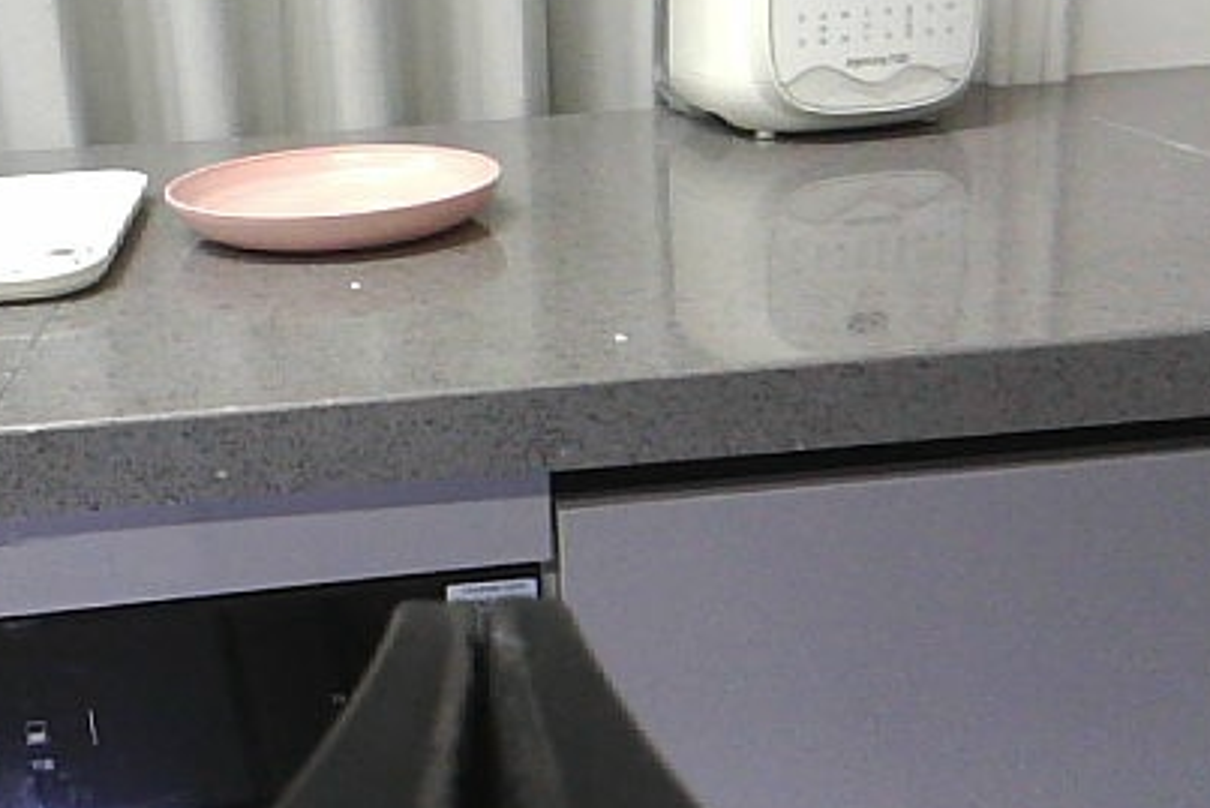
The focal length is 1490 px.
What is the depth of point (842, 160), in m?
0.987
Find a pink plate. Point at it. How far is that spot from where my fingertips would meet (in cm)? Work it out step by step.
Where the fingertips would meet: at (485, 712), depth ≈ 12.0 cm
Pink plate: at (379, 181), depth ≈ 94.8 cm
Ahead = object depth - fingertip depth = 94.8 - 12.0 = 82.8 cm
Right of the fingertips ≈ -6.7 cm
Down from the fingertips ≈ -13.2 cm
Straight-line distance = √(ahead² + right² + down²) = √(82.8² + (-6.7)² + (-13.2)²) = 84.1 cm
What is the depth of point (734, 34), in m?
1.041
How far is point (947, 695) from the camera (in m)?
0.687
